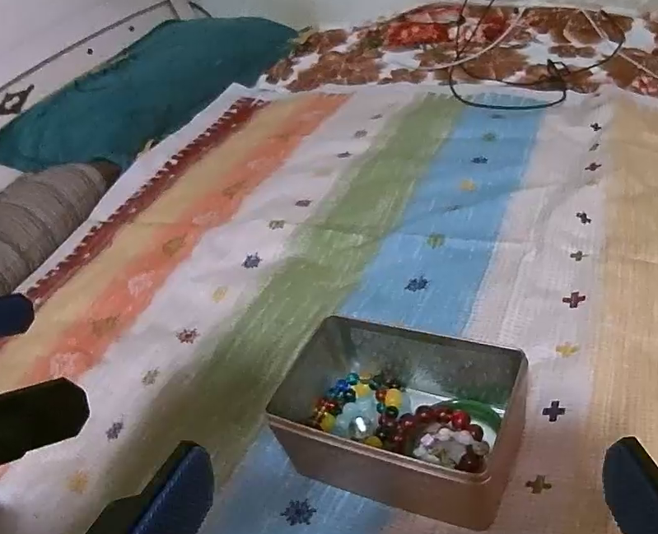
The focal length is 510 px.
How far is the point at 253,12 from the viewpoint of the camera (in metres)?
1.248

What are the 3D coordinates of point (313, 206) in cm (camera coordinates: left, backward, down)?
(2.0, -60.7, -7.3)

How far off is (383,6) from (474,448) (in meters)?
1.070

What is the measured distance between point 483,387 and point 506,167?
343 mm

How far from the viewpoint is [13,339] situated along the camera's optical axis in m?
0.546

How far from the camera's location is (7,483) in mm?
370

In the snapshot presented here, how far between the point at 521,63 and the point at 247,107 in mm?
528

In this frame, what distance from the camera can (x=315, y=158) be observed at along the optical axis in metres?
0.709

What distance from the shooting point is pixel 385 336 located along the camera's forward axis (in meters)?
0.338

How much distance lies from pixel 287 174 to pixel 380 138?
0.459 ft

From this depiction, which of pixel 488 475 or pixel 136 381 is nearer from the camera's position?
pixel 488 475

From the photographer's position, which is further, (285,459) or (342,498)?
(285,459)

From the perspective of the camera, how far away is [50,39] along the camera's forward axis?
1.002m

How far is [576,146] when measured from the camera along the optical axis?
0.577m

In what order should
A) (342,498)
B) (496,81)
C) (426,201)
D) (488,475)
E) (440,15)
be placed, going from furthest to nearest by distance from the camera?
1. (440,15)
2. (496,81)
3. (426,201)
4. (342,498)
5. (488,475)

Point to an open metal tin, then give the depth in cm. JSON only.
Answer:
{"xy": [501, 434], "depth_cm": 24.4}

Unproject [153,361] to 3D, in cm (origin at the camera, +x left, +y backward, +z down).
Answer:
(16.7, -45.3, 8.5)

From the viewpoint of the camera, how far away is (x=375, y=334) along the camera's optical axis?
13.42 inches
